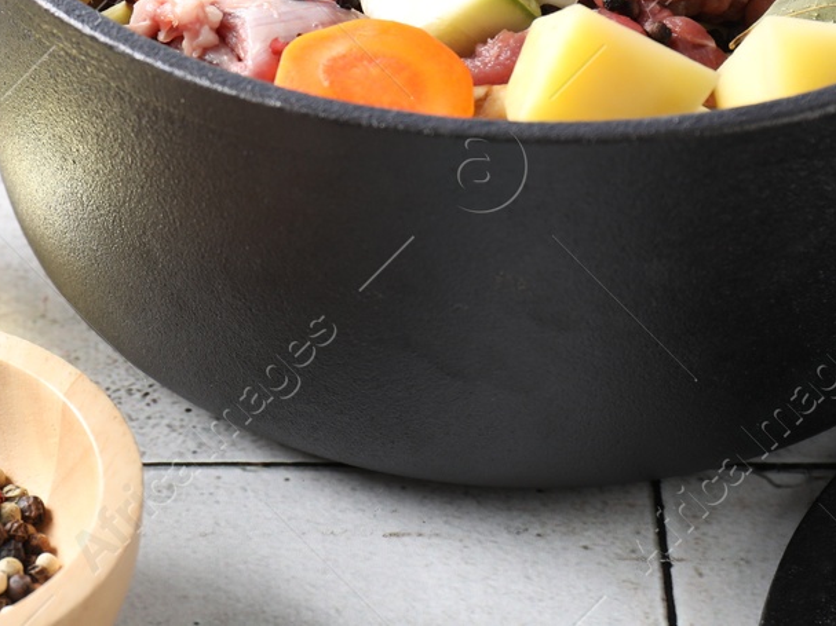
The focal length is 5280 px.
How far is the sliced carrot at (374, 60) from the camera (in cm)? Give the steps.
Edge pixels: (281, 55), (472, 83)
Actual span ≈ 3.6 cm
Apparent span = √((472 - 281)² + (83 - 55)²) = 193 px
Distance = focal length · actual span / apparent span = 5280 · 3.6 / 193 = 98.5 cm
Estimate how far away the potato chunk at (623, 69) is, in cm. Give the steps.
Edge pixels: (511, 73), (717, 73)
Actual span ≈ 3.8 cm
Apparent span = 717 - 511 = 206 px
Distance = focal length · actual span / apparent span = 5280 · 3.8 / 206 = 97.4 cm
